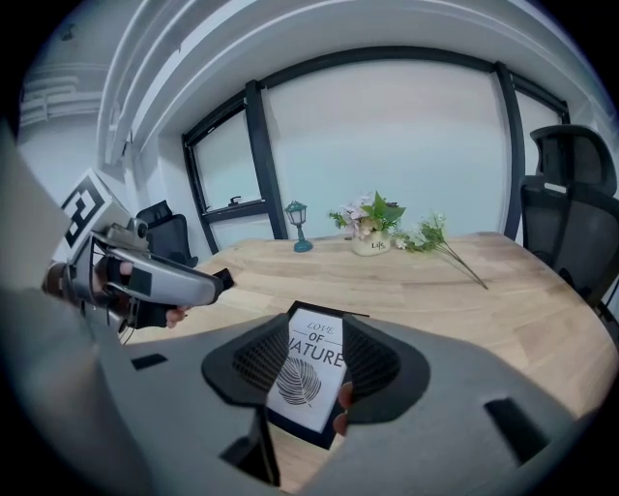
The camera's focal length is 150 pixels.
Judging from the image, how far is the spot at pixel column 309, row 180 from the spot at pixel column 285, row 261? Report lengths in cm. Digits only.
62.1

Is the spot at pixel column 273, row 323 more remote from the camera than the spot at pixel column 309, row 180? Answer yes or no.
no

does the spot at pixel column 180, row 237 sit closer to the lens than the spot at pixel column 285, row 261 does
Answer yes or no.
no

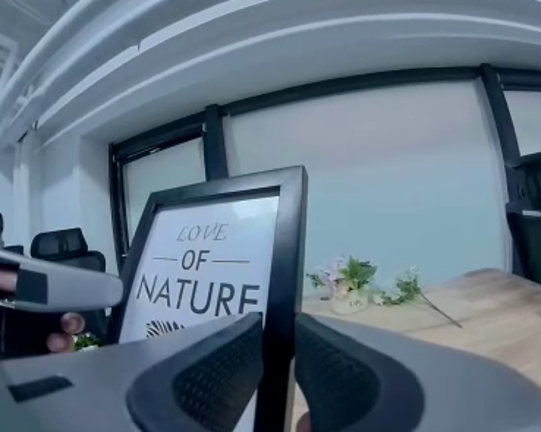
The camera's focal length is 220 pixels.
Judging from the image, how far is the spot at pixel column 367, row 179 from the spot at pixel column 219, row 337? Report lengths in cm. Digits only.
116.4

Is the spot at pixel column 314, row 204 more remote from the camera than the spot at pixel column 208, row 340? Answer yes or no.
yes

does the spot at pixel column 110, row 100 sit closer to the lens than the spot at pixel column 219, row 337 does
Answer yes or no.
no

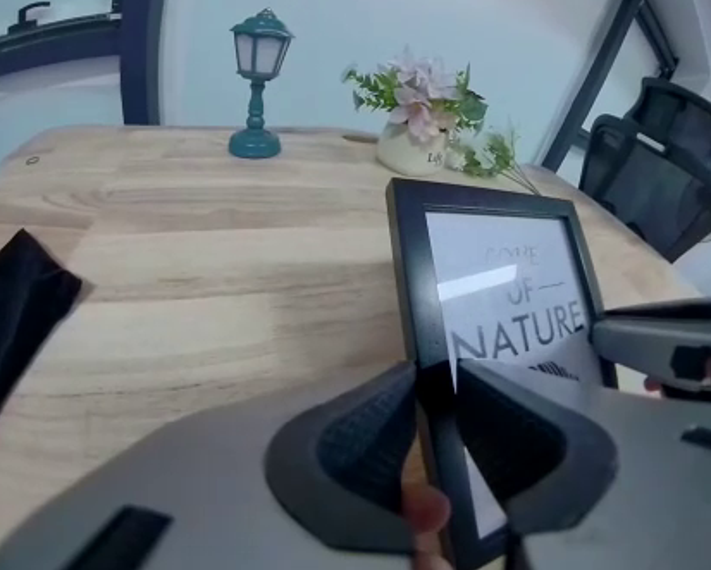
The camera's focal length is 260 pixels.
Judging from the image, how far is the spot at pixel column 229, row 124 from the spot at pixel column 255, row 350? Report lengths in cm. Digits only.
77.5

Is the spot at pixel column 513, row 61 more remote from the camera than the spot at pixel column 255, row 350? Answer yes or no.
yes

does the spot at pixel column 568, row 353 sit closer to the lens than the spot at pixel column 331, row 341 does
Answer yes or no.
yes

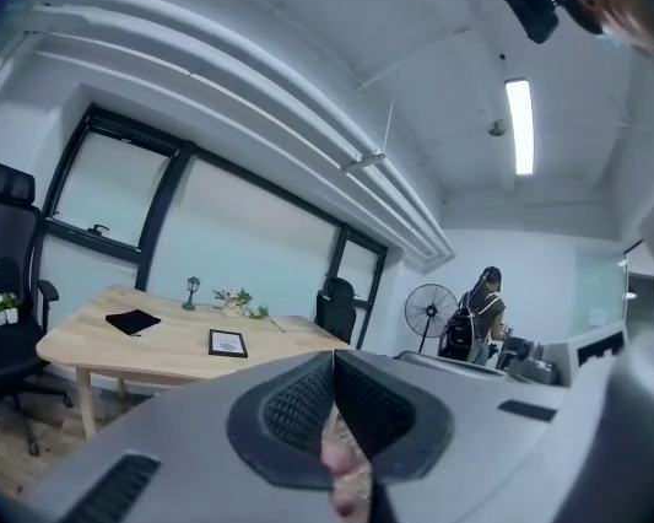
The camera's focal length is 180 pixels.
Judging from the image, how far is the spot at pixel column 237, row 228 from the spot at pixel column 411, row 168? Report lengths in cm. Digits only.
231.3

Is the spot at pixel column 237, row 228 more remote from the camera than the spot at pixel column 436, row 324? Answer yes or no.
no

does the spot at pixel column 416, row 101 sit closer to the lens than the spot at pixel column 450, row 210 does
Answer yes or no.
yes

